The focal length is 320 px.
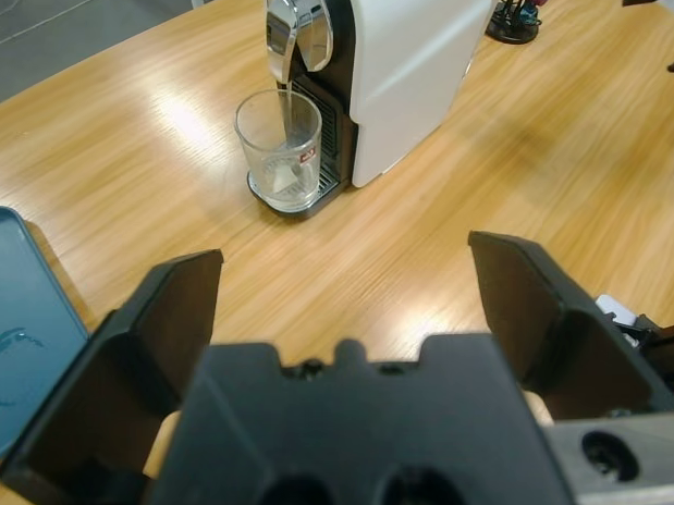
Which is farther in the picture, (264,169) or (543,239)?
(543,239)

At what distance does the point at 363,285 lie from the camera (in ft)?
1.084

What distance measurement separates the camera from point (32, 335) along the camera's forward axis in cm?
28.6

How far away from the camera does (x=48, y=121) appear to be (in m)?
0.403

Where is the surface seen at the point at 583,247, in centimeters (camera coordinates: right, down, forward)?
(28.2, -0.6, 36.7)

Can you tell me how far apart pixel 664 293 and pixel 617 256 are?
0.062 metres

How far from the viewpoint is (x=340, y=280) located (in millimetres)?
332

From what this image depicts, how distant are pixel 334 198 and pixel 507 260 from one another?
11.59 inches

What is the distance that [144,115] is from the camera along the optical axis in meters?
0.416

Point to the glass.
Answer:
[280,148]

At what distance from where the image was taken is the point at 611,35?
1.892 feet

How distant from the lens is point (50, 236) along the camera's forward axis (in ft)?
1.096

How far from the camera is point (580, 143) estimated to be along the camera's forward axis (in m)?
0.444

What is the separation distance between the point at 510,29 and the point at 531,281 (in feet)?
2.035

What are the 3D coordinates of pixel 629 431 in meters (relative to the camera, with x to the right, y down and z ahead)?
(0.044, 0.027, 0.045)

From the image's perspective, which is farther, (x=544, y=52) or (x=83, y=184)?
(x=544, y=52)

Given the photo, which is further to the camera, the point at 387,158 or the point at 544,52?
the point at 544,52

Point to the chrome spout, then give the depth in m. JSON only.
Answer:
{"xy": [291, 29], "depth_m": 0.225}

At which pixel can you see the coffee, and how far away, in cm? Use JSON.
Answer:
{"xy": [286, 181], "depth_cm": 29.8}

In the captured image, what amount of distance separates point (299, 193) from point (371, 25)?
0.479 ft
